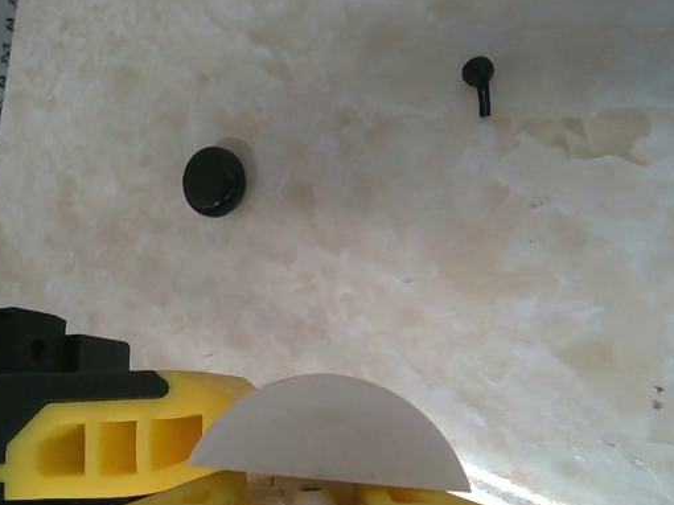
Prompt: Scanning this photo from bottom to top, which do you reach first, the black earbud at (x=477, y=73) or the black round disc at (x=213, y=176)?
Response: The black round disc.

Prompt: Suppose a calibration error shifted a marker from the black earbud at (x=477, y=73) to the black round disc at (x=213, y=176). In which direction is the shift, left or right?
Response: Left.

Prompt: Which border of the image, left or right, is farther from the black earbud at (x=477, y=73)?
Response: Left.

